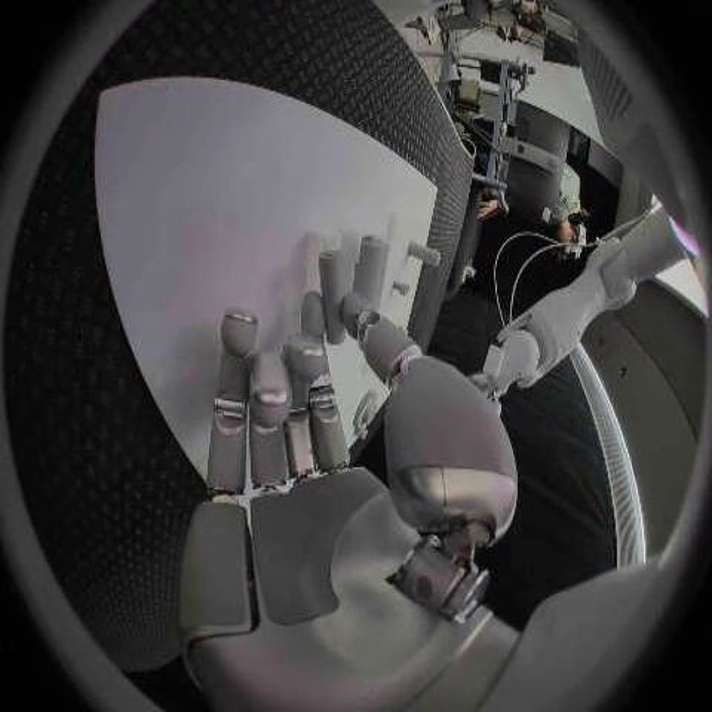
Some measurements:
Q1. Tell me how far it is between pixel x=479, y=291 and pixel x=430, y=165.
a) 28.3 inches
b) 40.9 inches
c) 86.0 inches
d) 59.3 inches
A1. c

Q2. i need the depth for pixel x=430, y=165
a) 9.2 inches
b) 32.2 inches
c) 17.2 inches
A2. a

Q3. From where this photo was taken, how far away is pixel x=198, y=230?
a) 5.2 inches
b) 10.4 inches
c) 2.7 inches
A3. c

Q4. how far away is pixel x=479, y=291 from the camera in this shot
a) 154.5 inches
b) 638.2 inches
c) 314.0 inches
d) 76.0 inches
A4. d

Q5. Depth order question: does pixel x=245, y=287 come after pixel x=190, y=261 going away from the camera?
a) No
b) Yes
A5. b

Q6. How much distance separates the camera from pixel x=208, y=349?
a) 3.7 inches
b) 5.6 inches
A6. a

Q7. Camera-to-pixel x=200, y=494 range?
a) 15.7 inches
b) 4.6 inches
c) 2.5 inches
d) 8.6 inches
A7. b

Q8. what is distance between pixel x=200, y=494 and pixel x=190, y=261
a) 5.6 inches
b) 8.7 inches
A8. a

